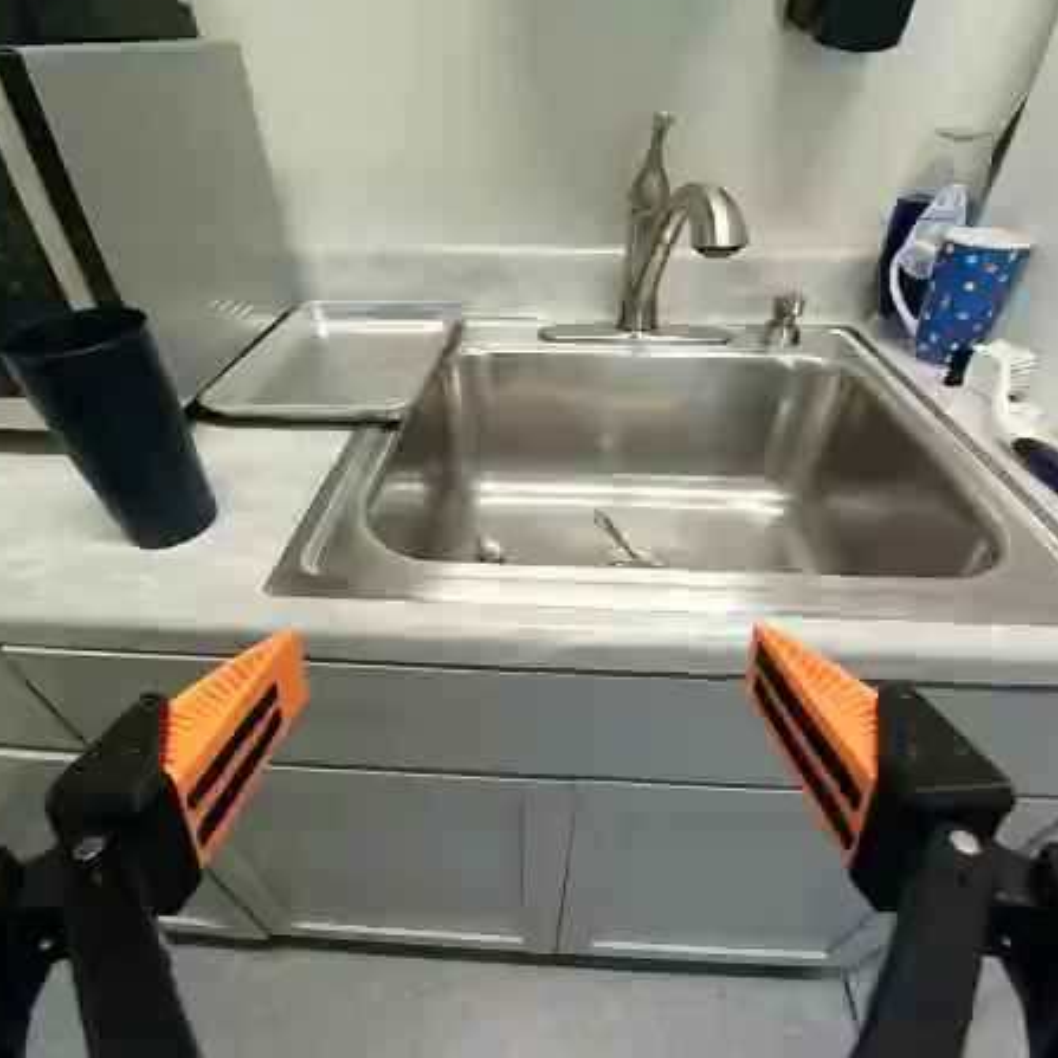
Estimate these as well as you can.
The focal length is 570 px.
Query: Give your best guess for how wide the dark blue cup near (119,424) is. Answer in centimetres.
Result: 8.6 cm
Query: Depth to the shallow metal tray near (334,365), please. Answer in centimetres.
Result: 72.2 cm
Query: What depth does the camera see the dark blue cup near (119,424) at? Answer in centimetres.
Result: 39.2 cm
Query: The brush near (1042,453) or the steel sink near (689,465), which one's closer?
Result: the brush
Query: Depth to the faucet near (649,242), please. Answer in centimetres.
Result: 67.0 cm
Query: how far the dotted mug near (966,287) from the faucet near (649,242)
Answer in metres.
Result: 0.368 m
